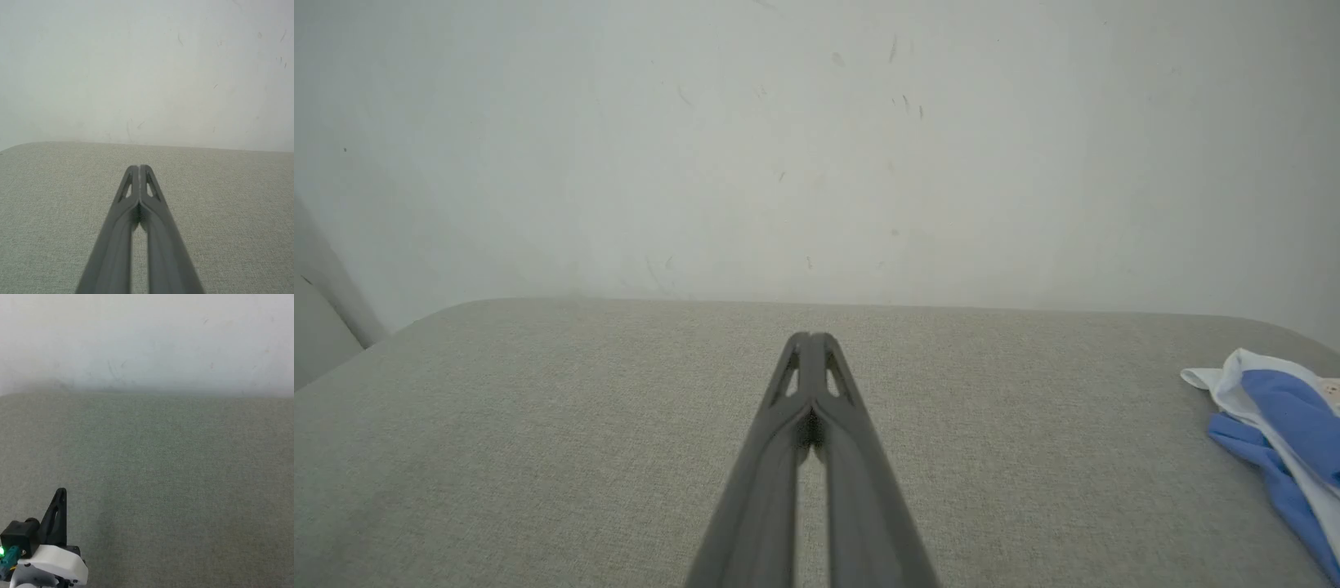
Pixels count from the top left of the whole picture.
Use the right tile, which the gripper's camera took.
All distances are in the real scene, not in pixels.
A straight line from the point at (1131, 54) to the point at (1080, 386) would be 37.7 centimetres long.
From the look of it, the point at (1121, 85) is 43.7 centimetres from the camera.
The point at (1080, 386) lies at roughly 30.9 centimetres from the camera.
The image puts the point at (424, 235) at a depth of 69.7 centimetres.
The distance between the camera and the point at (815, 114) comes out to 50.1 centimetres.
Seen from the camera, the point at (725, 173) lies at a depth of 55.7 centimetres.
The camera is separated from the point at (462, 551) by 21.6 centimetres.
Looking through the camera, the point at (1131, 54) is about 42.0 centimetres away.
